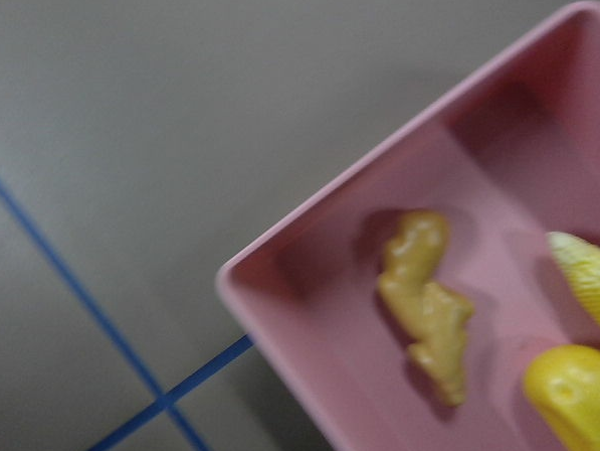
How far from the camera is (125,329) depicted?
385 millimetres

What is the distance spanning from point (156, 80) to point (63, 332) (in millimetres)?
224

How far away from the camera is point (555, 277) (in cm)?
31.6

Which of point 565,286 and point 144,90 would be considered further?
point 144,90

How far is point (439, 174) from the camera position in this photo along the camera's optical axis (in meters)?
0.326

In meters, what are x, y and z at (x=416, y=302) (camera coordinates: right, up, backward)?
(0.077, -0.051, -0.311)

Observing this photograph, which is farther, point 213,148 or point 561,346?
point 213,148

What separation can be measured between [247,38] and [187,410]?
0.974ft

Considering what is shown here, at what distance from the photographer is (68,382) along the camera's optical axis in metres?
0.396

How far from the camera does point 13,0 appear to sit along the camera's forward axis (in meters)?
0.370

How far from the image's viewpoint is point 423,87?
33.2cm

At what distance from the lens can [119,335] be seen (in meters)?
0.377

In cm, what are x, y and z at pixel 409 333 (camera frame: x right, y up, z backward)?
(7.5, -7.4, -32.0)

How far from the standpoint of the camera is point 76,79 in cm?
36.8

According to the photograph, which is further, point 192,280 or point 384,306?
point 192,280

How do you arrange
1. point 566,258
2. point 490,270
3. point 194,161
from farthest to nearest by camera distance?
point 194,161 → point 490,270 → point 566,258

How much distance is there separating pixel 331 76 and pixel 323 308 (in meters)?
0.169

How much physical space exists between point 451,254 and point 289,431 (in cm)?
19.1

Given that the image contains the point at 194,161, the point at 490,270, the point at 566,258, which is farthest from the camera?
the point at 194,161

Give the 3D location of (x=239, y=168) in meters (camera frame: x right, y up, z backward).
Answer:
(-0.047, 0.044, -0.362)

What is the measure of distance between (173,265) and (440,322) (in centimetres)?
20.9

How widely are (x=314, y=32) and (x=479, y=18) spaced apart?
115 mm

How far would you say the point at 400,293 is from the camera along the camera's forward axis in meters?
0.312
